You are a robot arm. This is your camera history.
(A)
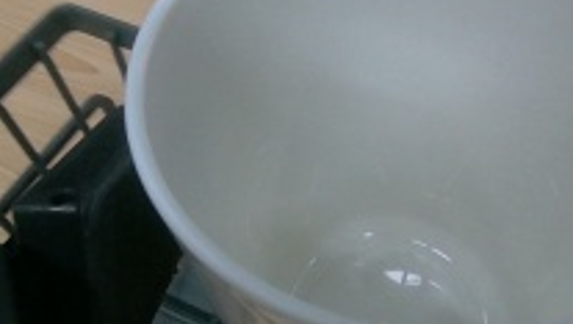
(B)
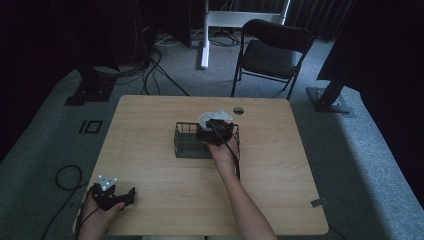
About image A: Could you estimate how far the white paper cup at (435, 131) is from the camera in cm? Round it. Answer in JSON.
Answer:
{"result_cm": 12}
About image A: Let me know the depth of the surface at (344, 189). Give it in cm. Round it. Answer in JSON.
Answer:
{"result_cm": 14}
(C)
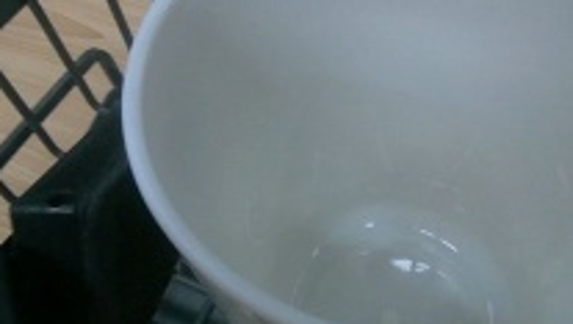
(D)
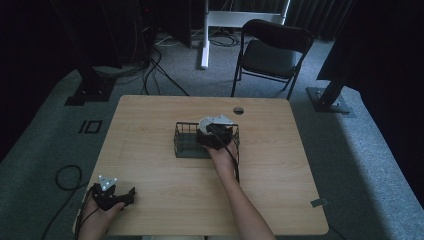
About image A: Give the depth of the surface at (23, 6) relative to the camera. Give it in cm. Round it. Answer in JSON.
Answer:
{"result_cm": 34}
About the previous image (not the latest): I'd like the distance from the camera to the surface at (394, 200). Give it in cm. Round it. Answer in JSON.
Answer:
{"result_cm": 15}
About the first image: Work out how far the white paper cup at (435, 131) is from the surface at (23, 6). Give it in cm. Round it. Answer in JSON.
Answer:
{"result_cm": 29}
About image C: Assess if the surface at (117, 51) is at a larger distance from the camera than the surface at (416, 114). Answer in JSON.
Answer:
{"result": true}
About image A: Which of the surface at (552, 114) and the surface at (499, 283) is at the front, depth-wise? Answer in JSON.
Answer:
{"result": "surface at (552, 114)"}
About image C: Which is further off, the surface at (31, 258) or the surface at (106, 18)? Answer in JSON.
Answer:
{"result": "surface at (106, 18)"}
